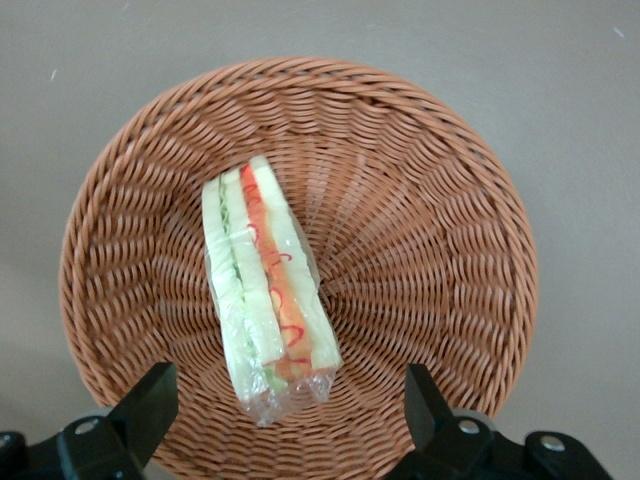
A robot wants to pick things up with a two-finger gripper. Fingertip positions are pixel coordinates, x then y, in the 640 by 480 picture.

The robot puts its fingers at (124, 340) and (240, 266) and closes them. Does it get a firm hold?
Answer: No

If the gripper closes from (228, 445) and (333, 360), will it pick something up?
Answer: No

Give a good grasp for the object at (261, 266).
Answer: [[219, 348], [332, 282]]

